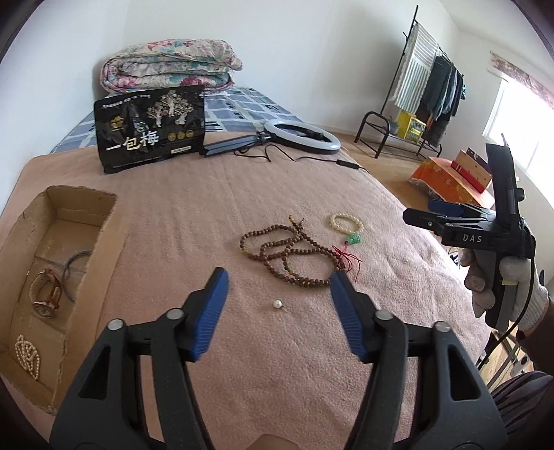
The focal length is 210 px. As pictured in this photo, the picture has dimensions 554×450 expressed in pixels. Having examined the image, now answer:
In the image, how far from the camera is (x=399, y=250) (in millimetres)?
348

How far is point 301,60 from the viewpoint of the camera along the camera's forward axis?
1.403m

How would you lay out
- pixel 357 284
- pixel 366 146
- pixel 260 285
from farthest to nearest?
pixel 366 146
pixel 357 284
pixel 260 285

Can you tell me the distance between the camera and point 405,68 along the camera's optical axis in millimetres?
1309

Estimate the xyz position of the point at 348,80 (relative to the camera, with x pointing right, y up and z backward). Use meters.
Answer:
(0.678, 1.328, -1.658)

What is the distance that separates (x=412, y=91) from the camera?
151.7cm

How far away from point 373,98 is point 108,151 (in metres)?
2.391

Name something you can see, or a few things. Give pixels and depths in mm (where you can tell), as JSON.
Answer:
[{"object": "single pearl", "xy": [277, 304], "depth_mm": 223}, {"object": "wristwatch", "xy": [47, 294]}, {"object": "cardboard box", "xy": [94, 249]}, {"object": "long brown bead strand", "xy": [287, 254]}, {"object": "pearl strand", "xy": [28, 357]}, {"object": "thin dark bangle", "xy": [74, 263]}]

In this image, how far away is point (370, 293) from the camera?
0.269 meters

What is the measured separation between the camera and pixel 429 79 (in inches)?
56.91

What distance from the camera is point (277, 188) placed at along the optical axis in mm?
401

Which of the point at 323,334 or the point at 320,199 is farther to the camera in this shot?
the point at 320,199

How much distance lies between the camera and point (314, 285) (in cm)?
25.1

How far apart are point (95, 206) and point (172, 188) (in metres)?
0.144

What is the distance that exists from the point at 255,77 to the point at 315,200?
4.839ft

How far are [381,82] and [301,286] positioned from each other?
2.417m

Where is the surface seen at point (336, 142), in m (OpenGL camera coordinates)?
(0.187, 0.246, -0.640)
